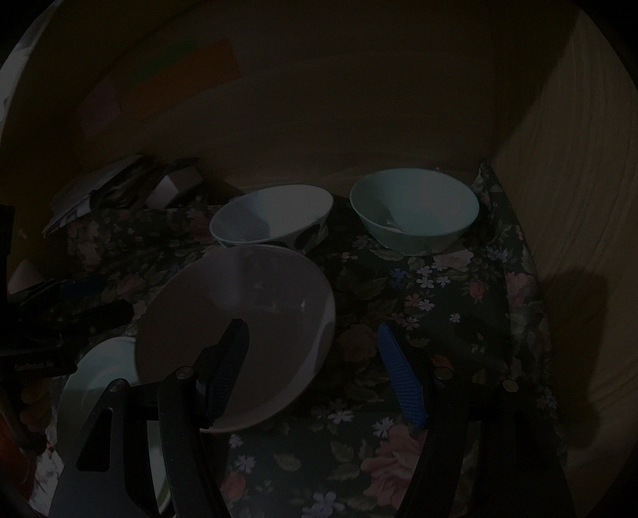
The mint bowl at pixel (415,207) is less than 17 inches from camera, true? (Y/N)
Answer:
Y
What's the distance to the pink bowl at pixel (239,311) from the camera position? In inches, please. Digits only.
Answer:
8.5
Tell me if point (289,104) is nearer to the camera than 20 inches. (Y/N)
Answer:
Y
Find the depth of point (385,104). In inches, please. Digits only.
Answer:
9.3
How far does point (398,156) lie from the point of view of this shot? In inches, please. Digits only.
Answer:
11.1
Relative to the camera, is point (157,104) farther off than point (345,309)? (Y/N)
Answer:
Y
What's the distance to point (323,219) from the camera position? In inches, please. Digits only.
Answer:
9.3
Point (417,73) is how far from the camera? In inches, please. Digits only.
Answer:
7.8
